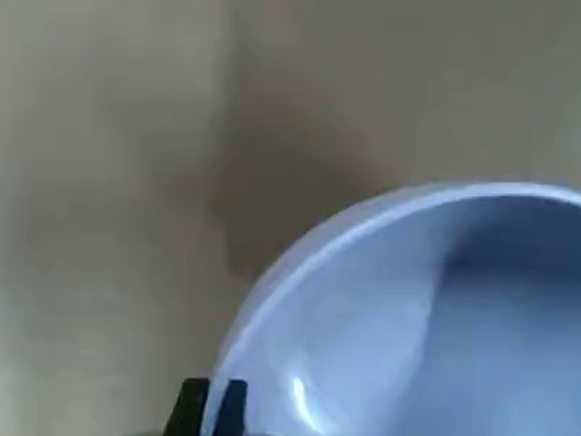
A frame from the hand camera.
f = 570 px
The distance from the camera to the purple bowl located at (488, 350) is 190 mm.
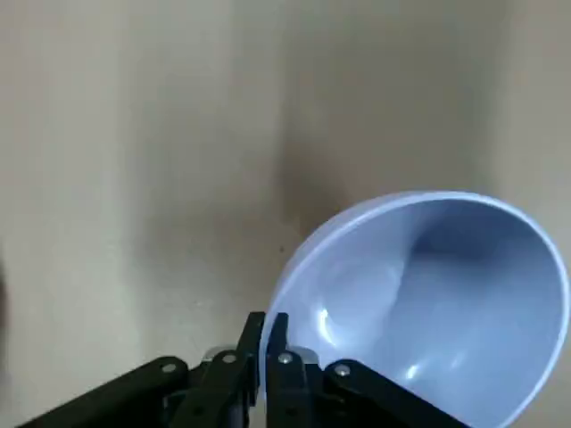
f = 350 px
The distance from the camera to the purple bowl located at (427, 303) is 191 mm.
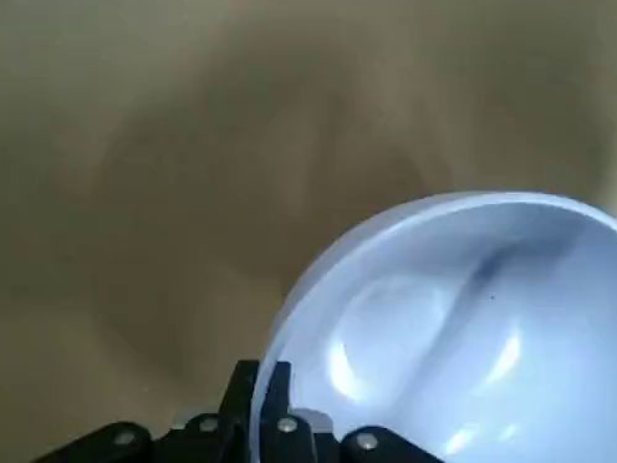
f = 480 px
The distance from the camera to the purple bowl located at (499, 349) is 189 mm.
